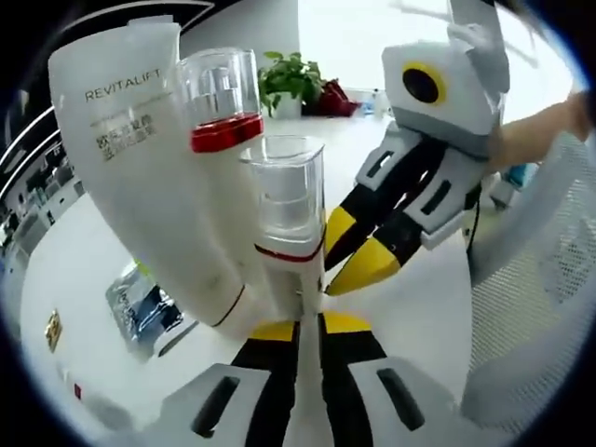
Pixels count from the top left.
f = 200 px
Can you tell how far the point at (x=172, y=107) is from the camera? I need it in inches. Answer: 2 in.
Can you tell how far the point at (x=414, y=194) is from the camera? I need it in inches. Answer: 4 in.
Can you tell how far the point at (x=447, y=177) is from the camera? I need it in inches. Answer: 4 in.
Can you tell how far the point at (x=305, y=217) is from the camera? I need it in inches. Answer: 3 in.
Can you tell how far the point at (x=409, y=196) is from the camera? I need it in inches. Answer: 4 in.
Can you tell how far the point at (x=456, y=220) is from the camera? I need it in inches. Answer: 3 in.
